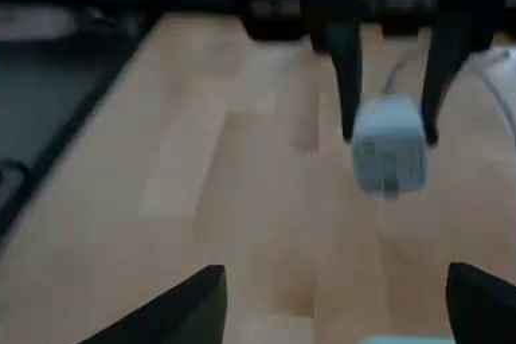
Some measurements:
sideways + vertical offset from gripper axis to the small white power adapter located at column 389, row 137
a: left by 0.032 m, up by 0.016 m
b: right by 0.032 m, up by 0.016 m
b

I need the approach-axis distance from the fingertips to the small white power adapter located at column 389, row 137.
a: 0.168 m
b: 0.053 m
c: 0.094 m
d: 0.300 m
c

